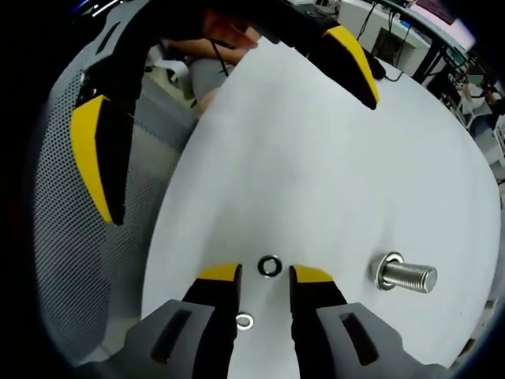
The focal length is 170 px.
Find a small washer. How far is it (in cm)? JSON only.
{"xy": [270, 266], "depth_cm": 12.6}
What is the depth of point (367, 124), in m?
0.150
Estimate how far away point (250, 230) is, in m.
0.134
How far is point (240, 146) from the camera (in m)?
0.153
